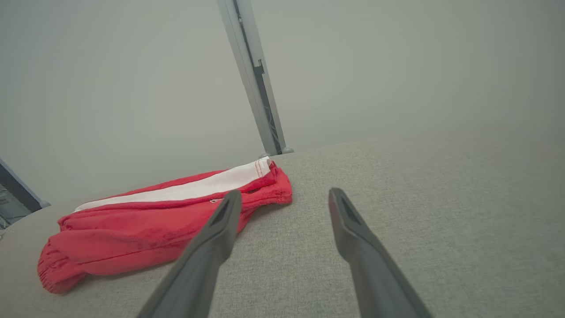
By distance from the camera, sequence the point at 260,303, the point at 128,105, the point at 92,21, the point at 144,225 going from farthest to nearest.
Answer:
the point at 128,105 > the point at 92,21 > the point at 144,225 > the point at 260,303

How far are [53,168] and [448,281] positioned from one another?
3.693 ft

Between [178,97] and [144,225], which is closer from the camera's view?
[144,225]

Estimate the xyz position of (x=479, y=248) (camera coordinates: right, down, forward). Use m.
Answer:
(0.152, 0.055, 0.161)

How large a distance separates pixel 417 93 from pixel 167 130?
2.392ft

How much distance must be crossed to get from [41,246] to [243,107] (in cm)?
50.2

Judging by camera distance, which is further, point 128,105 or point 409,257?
point 128,105

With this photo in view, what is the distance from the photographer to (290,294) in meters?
0.164

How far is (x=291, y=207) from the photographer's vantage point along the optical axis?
0.247m

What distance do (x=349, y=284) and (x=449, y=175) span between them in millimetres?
176

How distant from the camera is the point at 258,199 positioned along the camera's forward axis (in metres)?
0.236

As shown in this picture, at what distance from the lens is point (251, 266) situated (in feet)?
0.628

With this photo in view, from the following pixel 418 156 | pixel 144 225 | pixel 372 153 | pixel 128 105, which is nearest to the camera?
pixel 144 225

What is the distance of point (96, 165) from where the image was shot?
0.744 metres

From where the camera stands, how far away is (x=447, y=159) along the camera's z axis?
0.861 feet

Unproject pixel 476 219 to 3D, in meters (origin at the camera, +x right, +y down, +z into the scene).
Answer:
(0.168, 0.036, 0.183)

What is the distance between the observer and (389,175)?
0.260 m

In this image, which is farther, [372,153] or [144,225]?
[372,153]

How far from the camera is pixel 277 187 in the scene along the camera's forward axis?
0.251 m

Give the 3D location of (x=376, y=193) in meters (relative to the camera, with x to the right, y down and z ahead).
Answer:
(0.103, 0.018, 0.237)

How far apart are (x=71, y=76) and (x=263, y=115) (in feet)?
1.797

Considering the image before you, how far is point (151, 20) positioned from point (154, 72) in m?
0.119

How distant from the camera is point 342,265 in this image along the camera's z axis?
0.175 meters
